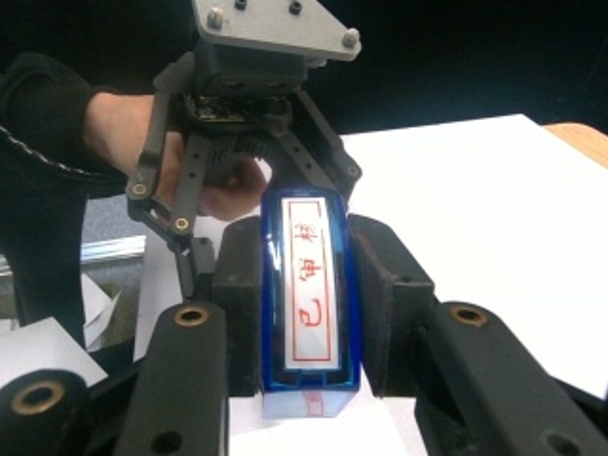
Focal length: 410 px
Tell me how far into the scene the point at (x=113, y=299) sits, measured from the camera. Give it in cm. Answer in JSON.
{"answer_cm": 118.5}
Tell me how far into the scene the glossy blue plastic stamp at (x=308, y=293) sits, measured from the camera. Give it in cm. Answer in JSON.
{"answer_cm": 8.5}
Measure the point at (x=308, y=59) to the glossy blue plastic stamp at (x=308, y=293), straight line. Give it in cm. Answer in JSON.
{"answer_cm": 12.8}
So how far away from us is the point at (x=458, y=361) in this picture in cm? Answer in JSON.
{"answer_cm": 6.2}
Which one is less deep in the scene, the point at (x=227, y=196) or the point at (x=308, y=59)? Answer in JSON.
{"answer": "point at (x=308, y=59)"}
Give me the range from the camera to the point at (x=78, y=274). Give it in cm. Answer in JSON.
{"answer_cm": 45.5}
How far from the point at (x=227, y=196) is the point at (x=458, y=361) in cm? Answer in JSON.
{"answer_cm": 18.5}
Camera-to-point at (x=532, y=202) range in cm? Answer in JSON.
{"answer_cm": 43.3}
